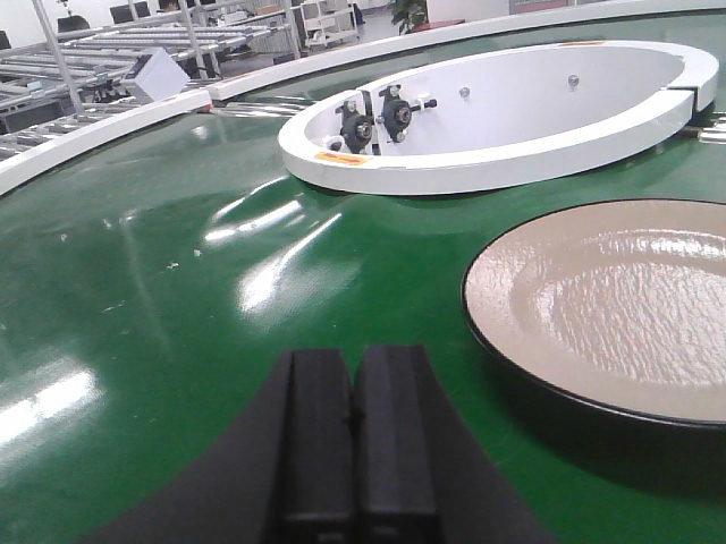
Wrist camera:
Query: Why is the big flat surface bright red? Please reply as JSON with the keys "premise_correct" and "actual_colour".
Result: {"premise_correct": false, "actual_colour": "green"}
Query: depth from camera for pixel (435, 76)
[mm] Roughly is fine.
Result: 1045 mm.
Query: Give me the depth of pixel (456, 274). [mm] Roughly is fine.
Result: Close to 444 mm.
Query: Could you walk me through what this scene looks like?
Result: A shiny green surface fills most of the view, with bright streaks of light reflecting off it. A round, dark-rimmed object with a pale top sits on it, and a white curved-edged structure with dark fittings stands farther back. Dark gripper fingers poke in from the bottom, and metal racks are visible in the background.
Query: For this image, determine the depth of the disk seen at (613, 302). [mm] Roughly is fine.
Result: About 345 mm from the camera.
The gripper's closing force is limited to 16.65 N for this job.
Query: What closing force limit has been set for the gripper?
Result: 16.65 N
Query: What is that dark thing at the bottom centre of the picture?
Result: It looks like the pair of dark fingers of the gripper.
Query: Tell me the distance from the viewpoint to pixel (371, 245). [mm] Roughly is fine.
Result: Close to 519 mm.
